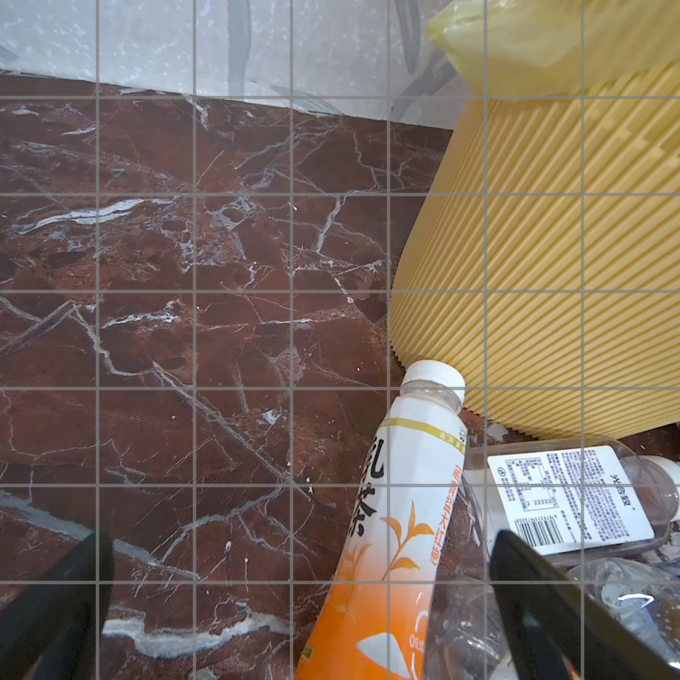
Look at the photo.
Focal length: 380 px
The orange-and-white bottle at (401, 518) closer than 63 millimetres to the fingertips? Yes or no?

no

